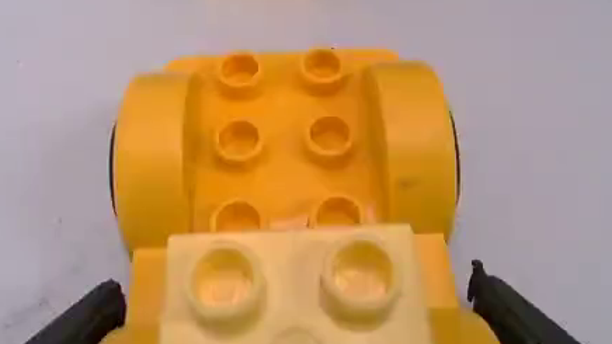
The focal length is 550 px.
Q: how far away is the pale yellow block seen at x=299, y=332 from the camera in this shot
[A] 0.9 in
[B] 1.5 in
[C] 2.6 in
A: [C]
